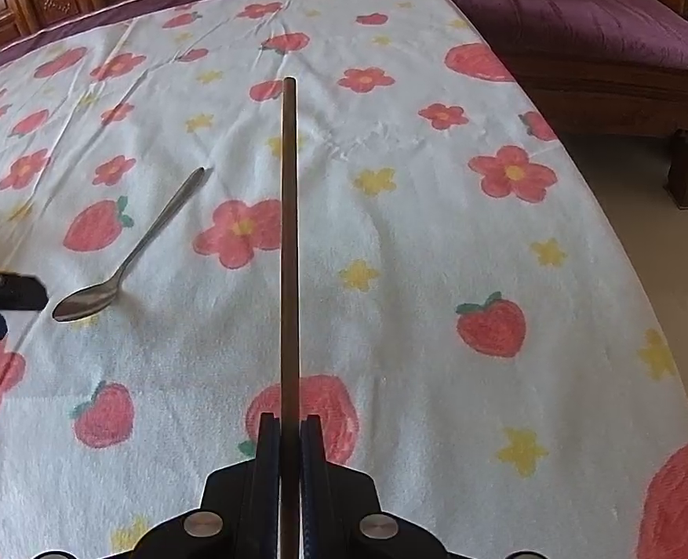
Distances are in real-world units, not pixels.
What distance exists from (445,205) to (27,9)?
140.9 centimetres

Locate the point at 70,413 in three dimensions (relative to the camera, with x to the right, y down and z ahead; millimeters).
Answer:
(-135, 66, 207)

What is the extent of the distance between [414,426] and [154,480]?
0.376 ft

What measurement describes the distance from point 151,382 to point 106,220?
0.448 ft

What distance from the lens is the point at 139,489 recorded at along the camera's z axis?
0.182m

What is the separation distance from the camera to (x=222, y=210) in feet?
0.942

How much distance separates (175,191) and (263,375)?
0.505ft

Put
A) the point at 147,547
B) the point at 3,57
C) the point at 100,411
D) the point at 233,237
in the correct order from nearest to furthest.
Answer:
the point at 147,547 < the point at 100,411 < the point at 233,237 < the point at 3,57

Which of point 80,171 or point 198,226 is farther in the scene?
point 80,171

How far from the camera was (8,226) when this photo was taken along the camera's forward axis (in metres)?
0.305

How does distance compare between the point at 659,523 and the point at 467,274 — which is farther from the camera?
the point at 467,274

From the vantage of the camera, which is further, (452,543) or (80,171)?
(80,171)

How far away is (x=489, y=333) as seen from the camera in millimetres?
221

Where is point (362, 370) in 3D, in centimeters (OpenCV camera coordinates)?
(0.9, 4.0, 21.4)

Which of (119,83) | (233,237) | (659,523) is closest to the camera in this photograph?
(659,523)

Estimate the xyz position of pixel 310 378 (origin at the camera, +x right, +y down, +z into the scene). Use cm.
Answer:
(-1.5, 4.4, 21.3)

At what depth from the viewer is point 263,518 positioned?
8.0 cm

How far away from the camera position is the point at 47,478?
184 mm

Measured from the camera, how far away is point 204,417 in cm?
20.3

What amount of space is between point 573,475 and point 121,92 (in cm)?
47.5

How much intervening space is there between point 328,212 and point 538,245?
0.121 m

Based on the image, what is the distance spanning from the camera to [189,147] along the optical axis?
0.335 meters

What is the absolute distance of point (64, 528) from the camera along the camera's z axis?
0.169 m
